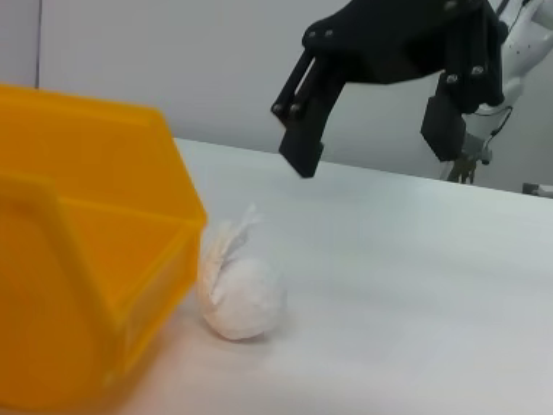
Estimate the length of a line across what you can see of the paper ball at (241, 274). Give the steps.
Physical size ≈ 4.2 cm
Opposite edges: (198, 291), (269, 265)
Size in the image = √((269 − 198)² + (291 − 265)²) = 76 px
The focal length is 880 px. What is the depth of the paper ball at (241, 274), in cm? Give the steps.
Distance = focal length × physical size / size in the image = 880 × 4.2 / 76 = 48.6 cm
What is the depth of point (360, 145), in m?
0.886
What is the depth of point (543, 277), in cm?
63.7
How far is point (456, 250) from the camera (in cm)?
66.9
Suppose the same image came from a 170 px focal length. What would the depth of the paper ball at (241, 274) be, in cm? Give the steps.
Distance = focal length × physical size / size in the image = 170 × 4.2 / 76 = 9.4 cm
